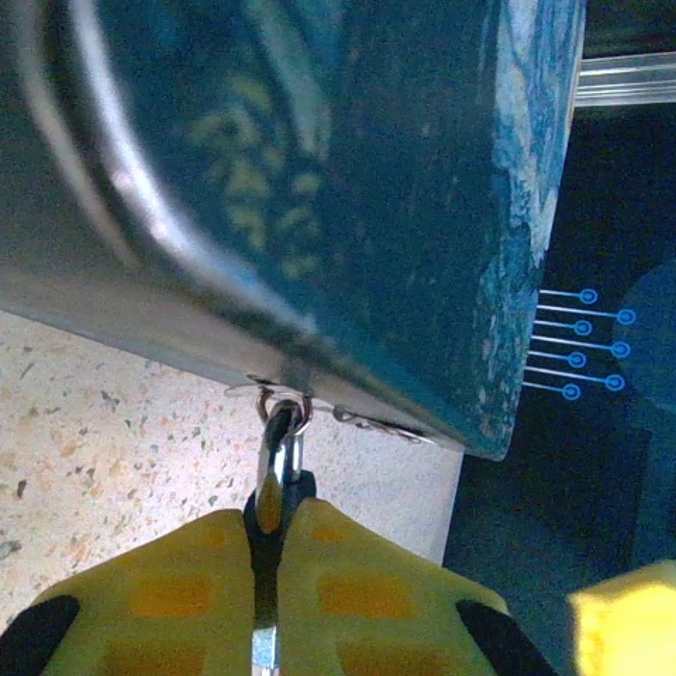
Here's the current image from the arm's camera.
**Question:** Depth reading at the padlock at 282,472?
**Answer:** 0.086 meters

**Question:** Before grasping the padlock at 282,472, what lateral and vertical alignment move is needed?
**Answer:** right 0.003 meters, then up 0.015 meters

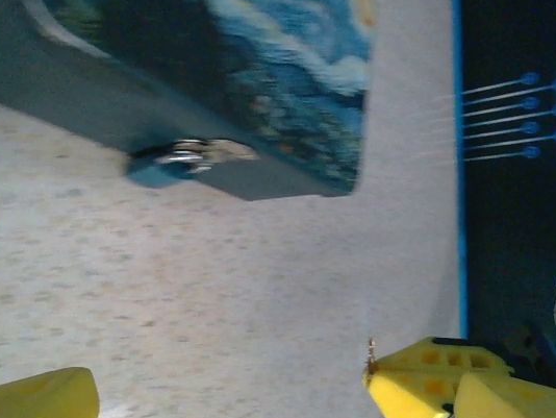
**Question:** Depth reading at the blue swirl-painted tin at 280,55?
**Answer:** 0.172 meters

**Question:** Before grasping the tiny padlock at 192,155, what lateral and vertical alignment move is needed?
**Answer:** left 0.037 meters, then up 0.026 meters

